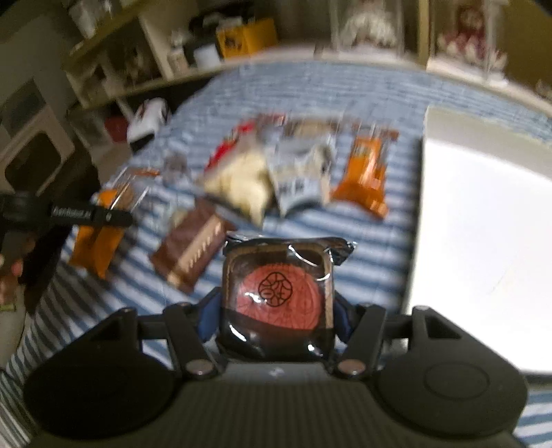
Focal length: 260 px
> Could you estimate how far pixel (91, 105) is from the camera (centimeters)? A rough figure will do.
Around 88 cm.
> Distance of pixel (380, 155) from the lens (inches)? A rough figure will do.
Depth: 10 in.
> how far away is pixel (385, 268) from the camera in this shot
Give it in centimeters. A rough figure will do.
Maybe 22 cm.
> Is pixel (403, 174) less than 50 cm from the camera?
Yes
